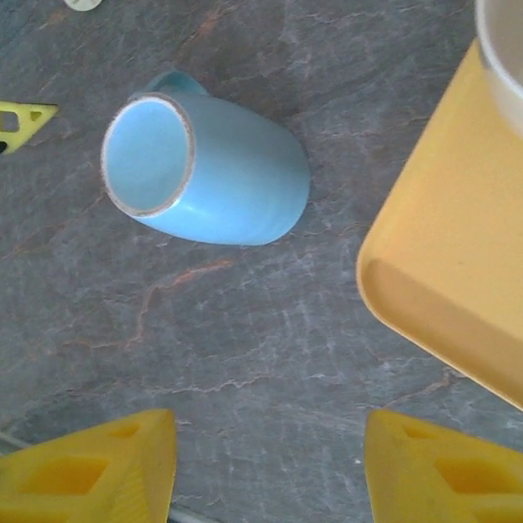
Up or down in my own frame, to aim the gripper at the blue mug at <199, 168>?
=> Move the gripper up.
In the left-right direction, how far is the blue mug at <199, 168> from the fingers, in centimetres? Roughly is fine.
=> I'd say 3 cm left.
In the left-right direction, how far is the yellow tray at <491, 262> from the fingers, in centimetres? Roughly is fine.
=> I'd say 12 cm right.
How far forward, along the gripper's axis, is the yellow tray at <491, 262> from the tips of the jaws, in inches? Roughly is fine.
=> 5 in from the fingertips.
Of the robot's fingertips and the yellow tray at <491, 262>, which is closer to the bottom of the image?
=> The robot's fingertips are closer to the bottom edge than the yellow tray at <491, 262>.
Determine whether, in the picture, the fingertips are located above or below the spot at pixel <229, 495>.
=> The fingertips appear above the spot at pixel <229, 495> in the picture.
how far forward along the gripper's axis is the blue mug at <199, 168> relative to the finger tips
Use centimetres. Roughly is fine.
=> Something like 12 cm.
